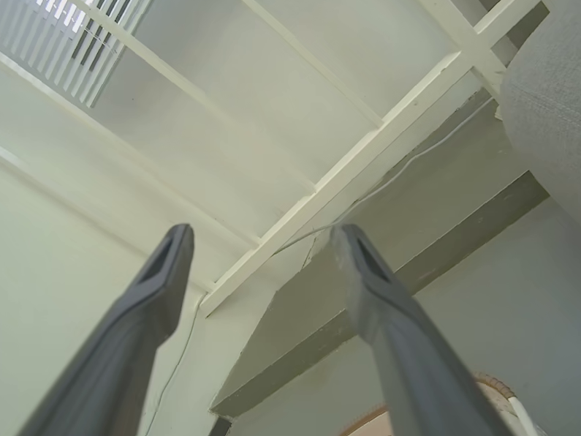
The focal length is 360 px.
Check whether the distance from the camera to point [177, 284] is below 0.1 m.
Yes.
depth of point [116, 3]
0.70 m.
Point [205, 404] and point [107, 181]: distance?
0.64 m.
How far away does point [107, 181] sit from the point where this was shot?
0.85 m.
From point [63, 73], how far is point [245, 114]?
0.46 m.
